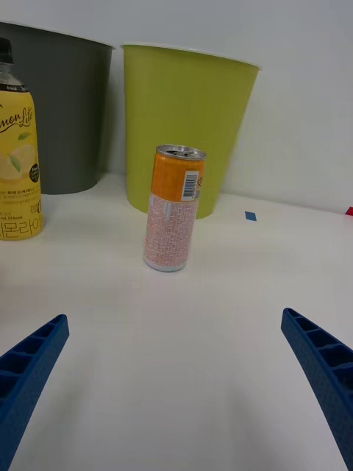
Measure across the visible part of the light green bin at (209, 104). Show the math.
True span: about 16.7 cm
Opposite edges: (125, 125), (234, 140)
Apparent span = sqrt((234 - 125)^2 + (140 - 125)^2) = 110 px
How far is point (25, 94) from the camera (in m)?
0.286
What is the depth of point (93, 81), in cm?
42.3
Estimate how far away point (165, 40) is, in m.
0.495
